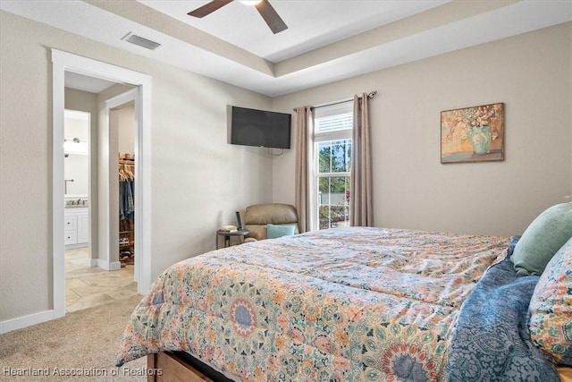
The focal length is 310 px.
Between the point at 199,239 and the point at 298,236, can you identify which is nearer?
the point at 298,236

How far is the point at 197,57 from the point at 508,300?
357cm

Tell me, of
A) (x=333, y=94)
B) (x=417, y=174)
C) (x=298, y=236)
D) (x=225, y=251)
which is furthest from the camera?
(x=333, y=94)

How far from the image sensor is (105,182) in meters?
4.71

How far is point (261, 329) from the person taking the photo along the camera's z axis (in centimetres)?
126

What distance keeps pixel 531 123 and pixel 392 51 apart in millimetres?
1515

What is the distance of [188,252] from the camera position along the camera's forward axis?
393 centimetres

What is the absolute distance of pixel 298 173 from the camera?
462 cm

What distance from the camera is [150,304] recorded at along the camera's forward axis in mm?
1677

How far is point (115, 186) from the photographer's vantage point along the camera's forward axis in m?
4.70

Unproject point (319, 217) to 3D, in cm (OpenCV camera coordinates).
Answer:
(50, 40, 467)

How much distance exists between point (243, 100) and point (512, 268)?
4.00 m

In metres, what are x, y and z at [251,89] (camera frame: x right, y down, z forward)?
(-0.52, -1.53, 4.68)

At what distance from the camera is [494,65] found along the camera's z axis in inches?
123

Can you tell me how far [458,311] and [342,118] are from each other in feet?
12.0

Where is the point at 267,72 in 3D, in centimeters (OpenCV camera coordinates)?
(-24, -156, 412)

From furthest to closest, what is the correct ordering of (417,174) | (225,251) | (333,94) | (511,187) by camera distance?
(333,94) → (417,174) → (511,187) → (225,251)

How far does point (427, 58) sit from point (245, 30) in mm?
2062

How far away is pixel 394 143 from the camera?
3795 mm

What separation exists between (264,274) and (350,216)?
2.83 m

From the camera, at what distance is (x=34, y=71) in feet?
8.97

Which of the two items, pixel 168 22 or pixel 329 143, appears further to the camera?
pixel 329 143

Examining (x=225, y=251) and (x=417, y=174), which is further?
(x=417, y=174)
